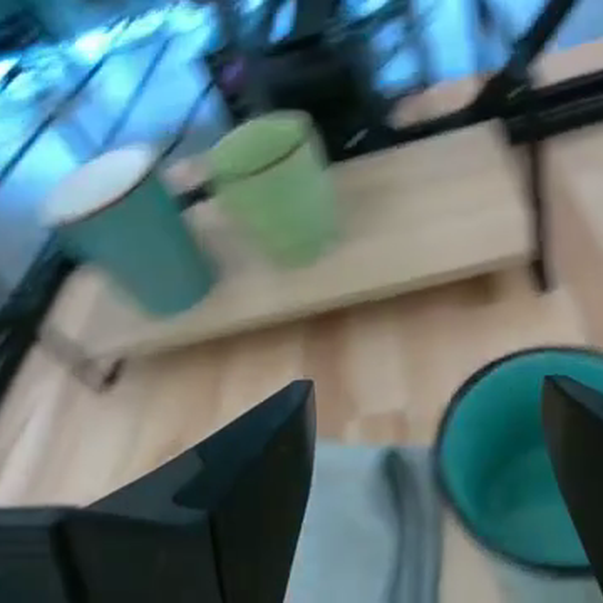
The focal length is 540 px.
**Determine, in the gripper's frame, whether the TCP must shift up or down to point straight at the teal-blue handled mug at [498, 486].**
down

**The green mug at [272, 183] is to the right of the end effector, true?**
no

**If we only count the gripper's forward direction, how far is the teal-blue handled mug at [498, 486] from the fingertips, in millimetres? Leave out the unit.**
169

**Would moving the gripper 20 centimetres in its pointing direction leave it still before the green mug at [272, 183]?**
yes

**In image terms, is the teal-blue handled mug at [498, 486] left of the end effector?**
no

